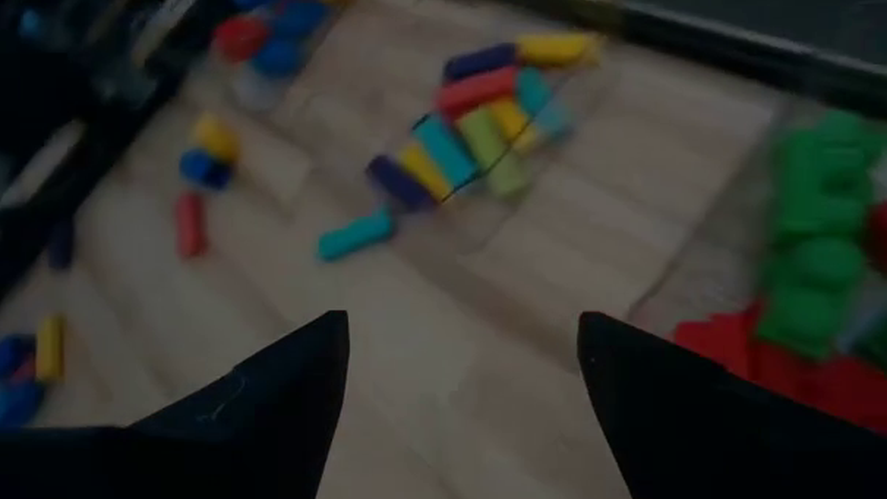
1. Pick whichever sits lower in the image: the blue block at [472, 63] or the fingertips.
The fingertips.
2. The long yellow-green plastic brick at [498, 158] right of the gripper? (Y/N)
Y.
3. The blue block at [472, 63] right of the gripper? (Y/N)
Y.
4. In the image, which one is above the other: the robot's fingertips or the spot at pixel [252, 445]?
The robot's fingertips.
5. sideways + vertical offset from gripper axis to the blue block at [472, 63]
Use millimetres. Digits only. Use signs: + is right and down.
34, -61
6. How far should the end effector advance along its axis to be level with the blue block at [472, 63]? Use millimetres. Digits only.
376
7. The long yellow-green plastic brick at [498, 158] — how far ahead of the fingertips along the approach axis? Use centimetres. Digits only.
29.7
